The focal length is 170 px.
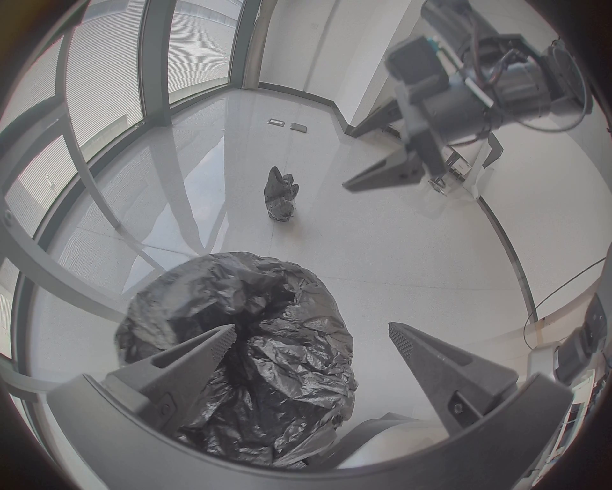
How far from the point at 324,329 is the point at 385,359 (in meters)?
0.397

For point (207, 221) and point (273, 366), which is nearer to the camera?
point (273, 366)

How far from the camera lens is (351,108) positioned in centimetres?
123.8

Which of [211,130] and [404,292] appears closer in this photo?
[404,292]

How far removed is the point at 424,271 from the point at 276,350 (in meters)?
0.748

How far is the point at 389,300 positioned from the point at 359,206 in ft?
1.392

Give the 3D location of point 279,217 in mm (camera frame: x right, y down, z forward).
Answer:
(-80, -84, 475)

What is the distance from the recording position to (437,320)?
52.3 cm

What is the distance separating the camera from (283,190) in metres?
0.419

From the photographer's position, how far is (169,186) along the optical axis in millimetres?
473

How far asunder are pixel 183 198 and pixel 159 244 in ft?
0.599

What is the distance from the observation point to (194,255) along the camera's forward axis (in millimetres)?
397

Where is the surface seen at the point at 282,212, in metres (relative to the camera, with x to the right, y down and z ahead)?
(-0.065, -0.092, 0.453)

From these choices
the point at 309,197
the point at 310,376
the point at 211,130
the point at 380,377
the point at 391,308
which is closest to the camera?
the point at 310,376

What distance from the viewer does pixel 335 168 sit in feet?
2.768

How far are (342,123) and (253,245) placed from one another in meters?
1.594

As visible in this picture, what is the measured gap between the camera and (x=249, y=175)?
0.615m

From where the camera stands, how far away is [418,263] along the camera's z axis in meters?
0.651

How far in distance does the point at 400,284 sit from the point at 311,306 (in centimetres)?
52.2

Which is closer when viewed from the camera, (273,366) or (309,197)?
(273,366)

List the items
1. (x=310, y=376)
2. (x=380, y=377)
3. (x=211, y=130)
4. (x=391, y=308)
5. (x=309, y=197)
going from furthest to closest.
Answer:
(x=211, y=130) → (x=309, y=197) → (x=391, y=308) → (x=380, y=377) → (x=310, y=376)

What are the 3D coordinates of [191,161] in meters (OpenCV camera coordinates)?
(-0.492, -0.362, 0.569)

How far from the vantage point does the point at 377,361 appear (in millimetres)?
383
